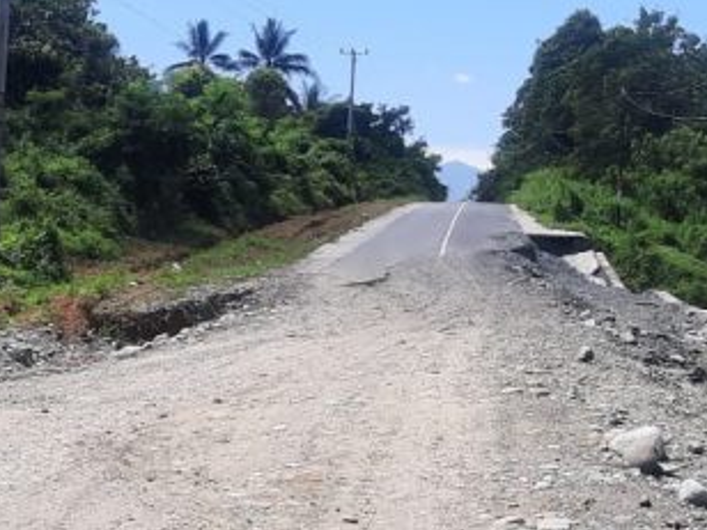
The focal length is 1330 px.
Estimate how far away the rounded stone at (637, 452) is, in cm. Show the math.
Edges: (606, 445), (667, 445)
True size ~ 35.4 cm
Apparent size = 667 - 606 = 61 px
Depth = focal length * true size / apparent size = 1330 * 35.4 / 61 = 771.8 cm
